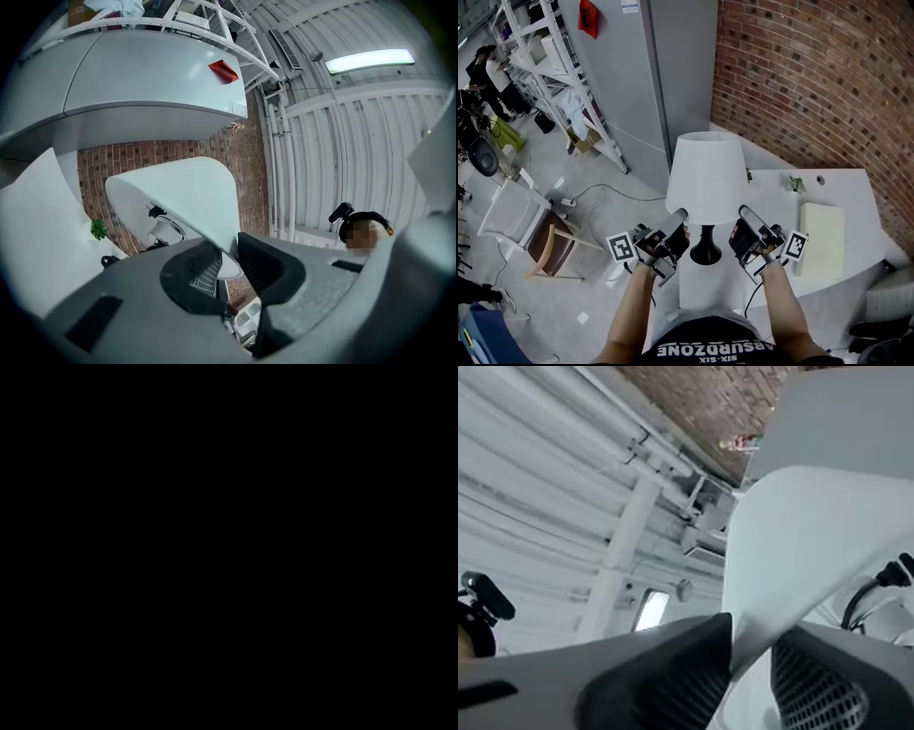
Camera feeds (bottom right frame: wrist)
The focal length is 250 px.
**Question:** Which is nearer to the camera, would you say: the surface at [738, 433] or the surface at [683, 469]?
**Answer:** surface at [738, 433]

**Question:** Let me know the depth of the surface at [632, 507]. [meters] No need to be exact.
**Answer:** 2.0

**Question:** Order the surface at [572, 628] and the surface at [734, 431] by distance to the camera: which is closest?
**Answer:** surface at [734, 431]

**Question:** Estimate the true distance between the surface at [734, 431] and the surface at [572, 628]. [meters] No need to be exact.
**Answer:** 1.9

**Question:** camera to the surface at [665, 456] distance pls
[meters] No need to be exact.
**Answer:** 1.7

